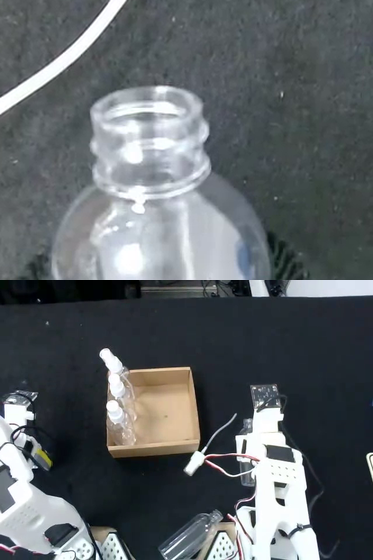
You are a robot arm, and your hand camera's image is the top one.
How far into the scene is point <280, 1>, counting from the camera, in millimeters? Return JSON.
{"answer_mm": 153}

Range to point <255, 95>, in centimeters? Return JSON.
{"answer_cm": 15}

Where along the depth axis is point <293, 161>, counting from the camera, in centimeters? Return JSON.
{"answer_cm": 15}

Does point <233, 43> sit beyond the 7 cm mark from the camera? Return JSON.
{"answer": true}

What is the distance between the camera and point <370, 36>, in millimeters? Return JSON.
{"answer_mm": 154}

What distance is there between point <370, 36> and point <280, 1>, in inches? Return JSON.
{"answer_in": 1}

